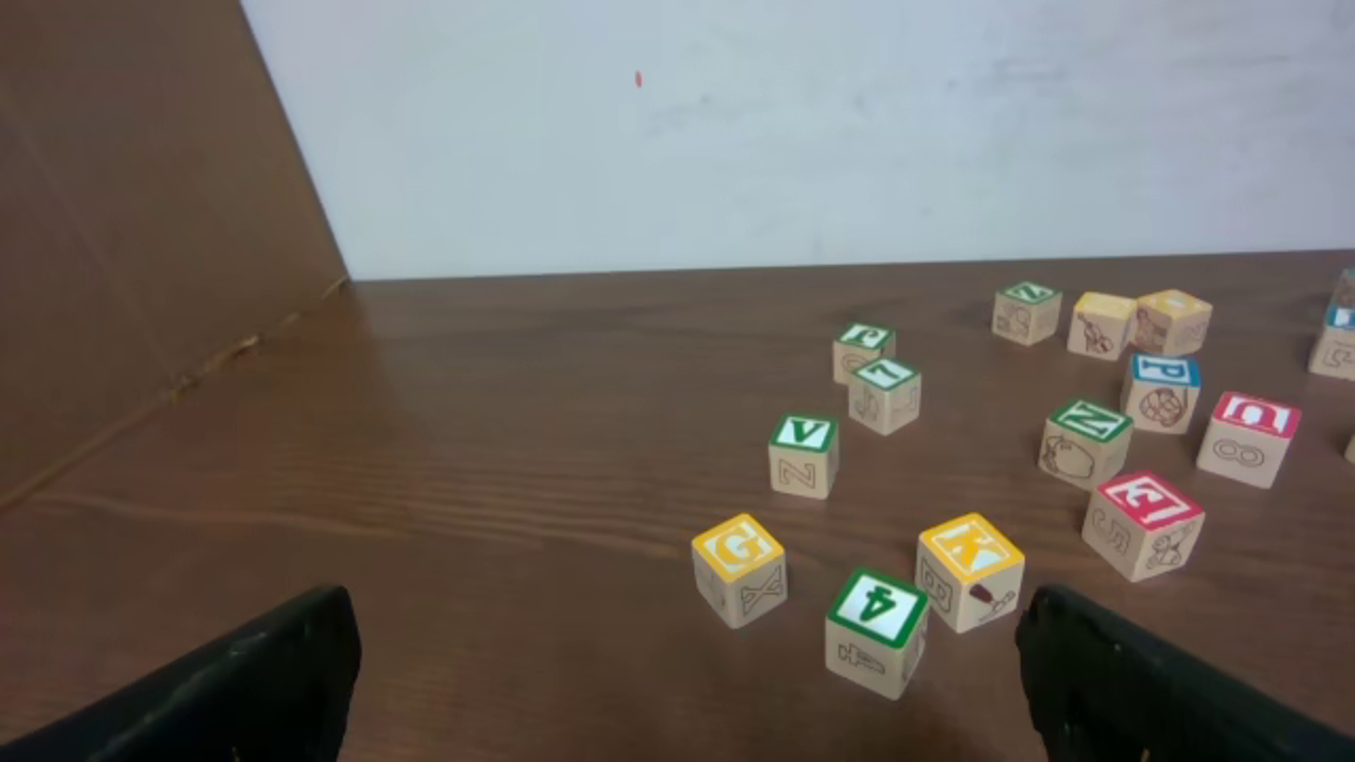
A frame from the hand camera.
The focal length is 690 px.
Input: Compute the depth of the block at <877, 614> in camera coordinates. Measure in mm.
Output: 254
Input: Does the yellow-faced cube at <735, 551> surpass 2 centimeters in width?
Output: yes
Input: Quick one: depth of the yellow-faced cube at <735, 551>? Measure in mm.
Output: 290
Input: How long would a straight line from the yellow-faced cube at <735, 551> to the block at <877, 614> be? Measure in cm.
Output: 6.3
